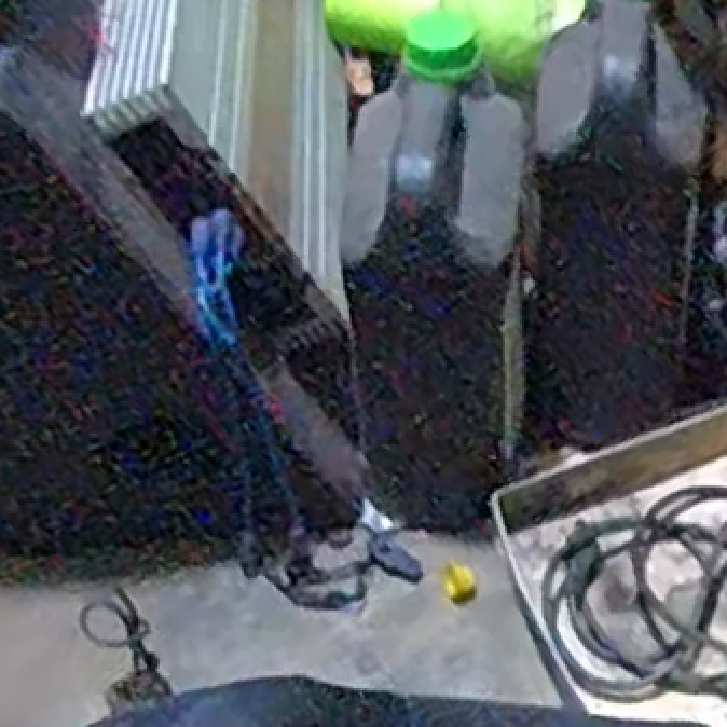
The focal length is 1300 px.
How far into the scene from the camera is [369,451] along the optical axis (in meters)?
0.951

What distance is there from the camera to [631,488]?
3.170 ft

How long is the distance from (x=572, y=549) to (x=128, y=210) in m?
0.380

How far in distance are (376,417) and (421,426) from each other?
33mm

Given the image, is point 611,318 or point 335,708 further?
point 611,318

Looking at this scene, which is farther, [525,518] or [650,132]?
[525,518]

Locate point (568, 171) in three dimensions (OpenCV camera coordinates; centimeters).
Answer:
(13.4, -12.6, 83.7)

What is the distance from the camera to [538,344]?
2.956 ft

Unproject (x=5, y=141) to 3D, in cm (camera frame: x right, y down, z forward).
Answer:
(-20.2, -12.7, 76.4)

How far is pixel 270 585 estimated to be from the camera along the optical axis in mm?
953

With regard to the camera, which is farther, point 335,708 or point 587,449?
point 587,449

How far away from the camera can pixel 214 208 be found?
0.823 meters

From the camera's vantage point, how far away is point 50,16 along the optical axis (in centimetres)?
74.8

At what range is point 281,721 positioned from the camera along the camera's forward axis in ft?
1.566

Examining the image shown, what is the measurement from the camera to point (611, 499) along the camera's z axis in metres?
0.970

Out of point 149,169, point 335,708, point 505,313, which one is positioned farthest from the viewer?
point 505,313

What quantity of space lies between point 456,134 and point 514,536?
12.28 inches

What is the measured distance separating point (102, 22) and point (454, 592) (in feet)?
1.487

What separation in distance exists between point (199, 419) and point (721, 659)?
1.316ft

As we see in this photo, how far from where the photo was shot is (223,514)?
0.972 meters

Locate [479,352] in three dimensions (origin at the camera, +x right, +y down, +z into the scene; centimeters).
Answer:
(8.2, -0.8, 90.1)

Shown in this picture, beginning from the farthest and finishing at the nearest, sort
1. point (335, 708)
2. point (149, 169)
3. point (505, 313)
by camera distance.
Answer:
point (505, 313) → point (149, 169) → point (335, 708)

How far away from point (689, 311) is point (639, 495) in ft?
0.497
